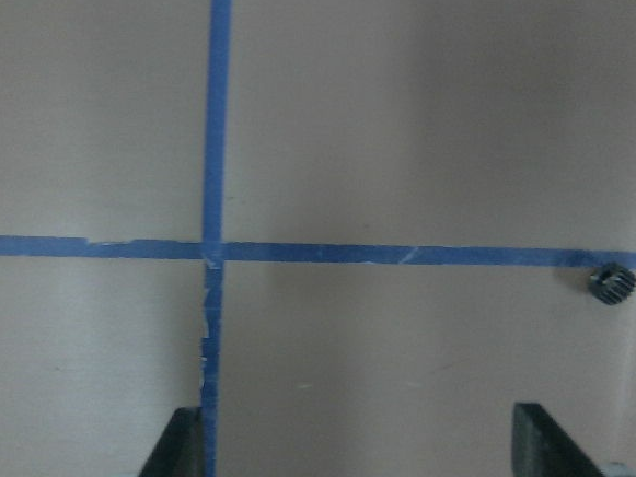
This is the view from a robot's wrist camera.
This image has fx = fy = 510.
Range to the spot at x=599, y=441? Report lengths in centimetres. Approximately 29.9 centimetres.
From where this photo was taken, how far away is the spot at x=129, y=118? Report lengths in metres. The camera is 0.251 metres from the spot at x=129, y=118.
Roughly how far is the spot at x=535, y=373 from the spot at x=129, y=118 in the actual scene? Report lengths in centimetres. 25.9 centimetres or so.
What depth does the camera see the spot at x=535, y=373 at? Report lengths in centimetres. Depth: 28.9 centimetres.
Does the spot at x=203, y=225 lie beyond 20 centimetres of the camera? yes
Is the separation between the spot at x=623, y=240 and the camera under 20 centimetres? no
